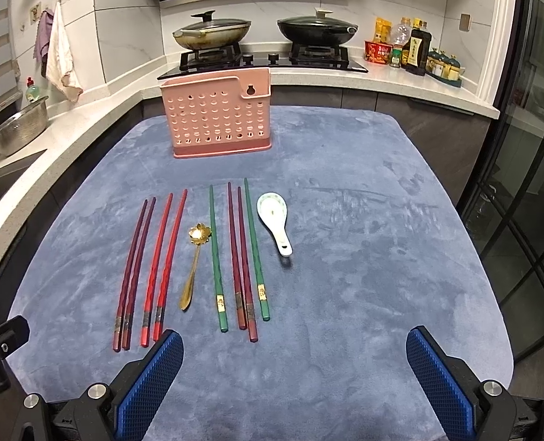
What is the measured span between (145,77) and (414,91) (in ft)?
3.384

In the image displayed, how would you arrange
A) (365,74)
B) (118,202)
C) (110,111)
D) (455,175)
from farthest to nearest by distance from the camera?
1. (455,175)
2. (365,74)
3. (110,111)
4. (118,202)

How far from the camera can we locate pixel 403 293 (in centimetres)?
26.8

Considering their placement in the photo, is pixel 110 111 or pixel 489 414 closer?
pixel 489 414

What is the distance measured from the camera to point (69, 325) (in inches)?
9.93

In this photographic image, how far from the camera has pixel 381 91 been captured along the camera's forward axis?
0.789 m

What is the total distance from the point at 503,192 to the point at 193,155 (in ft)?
3.763

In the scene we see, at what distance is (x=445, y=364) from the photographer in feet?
0.229

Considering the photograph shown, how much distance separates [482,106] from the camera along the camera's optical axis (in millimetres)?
752

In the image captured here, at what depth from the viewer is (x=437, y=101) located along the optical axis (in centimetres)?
77.8

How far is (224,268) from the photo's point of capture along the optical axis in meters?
0.306

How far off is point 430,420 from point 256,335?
7.21 inches

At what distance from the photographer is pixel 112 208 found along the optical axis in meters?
0.402

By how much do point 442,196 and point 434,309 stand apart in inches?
8.94

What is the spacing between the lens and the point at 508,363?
188mm

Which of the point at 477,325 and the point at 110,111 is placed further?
the point at 110,111

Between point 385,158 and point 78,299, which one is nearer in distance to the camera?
point 78,299

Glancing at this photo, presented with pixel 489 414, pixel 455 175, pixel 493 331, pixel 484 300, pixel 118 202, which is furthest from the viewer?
pixel 455 175

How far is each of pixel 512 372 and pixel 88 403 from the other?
1.184 feet

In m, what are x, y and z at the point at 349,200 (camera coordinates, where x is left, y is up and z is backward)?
(-0.110, 0.029, -0.385)

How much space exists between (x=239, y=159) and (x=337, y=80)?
1.725 feet

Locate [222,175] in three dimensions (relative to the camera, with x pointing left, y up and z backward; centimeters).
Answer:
(8.2, 7.5, -44.5)

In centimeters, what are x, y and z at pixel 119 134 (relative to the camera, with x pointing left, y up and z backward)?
(46.4, 27.3, -71.9)
